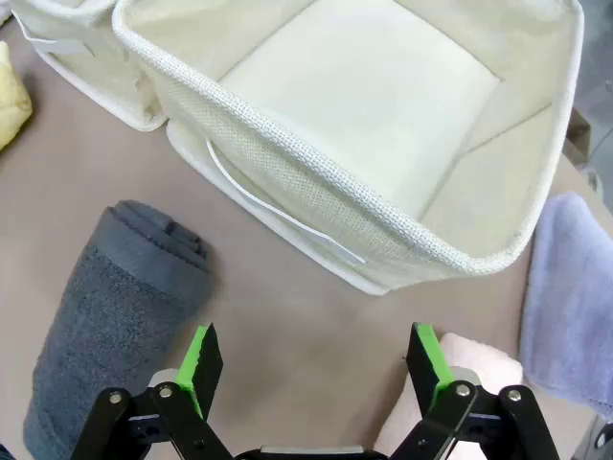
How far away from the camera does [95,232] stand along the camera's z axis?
0.178m

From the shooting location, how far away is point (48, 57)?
0.233 m

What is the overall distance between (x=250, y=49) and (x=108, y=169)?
15.5cm

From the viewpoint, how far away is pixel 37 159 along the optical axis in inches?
9.27

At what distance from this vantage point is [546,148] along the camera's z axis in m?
0.139

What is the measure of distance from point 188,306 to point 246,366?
72mm

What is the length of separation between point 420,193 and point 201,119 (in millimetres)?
187

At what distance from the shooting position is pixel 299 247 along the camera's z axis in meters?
0.250

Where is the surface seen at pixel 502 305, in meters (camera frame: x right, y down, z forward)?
(0.169, 0.060, 0.273)

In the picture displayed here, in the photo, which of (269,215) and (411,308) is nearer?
(269,215)

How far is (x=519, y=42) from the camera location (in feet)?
0.834

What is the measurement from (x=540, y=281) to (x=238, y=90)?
30.8 cm

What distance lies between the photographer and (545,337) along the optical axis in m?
0.234

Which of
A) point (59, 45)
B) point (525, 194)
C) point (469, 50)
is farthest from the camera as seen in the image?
point (469, 50)

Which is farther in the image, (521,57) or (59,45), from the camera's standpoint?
(521,57)

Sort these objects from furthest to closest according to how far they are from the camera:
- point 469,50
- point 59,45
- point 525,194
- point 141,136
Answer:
point 469,50
point 141,136
point 59,45
point 525,194

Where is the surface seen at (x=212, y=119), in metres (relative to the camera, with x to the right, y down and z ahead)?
(-0.043, -0.051, 0.141)

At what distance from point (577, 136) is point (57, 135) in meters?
1.829

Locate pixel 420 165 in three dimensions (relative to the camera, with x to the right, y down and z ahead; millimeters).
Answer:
(91, -60, 277)

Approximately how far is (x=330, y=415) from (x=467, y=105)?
300mm

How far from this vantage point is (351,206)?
12.8 centimetres

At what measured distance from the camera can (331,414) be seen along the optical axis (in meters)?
0.240

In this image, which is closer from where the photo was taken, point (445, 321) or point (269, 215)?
point (269, 215)
